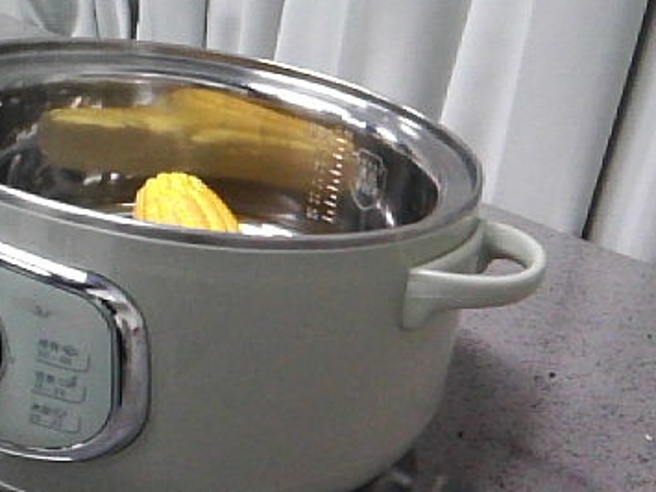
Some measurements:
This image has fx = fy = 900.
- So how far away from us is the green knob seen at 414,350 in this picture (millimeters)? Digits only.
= no green knob in this image
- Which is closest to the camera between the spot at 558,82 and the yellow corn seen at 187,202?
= yellow corn seen at 187,202
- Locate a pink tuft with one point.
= no pink tuft in this image
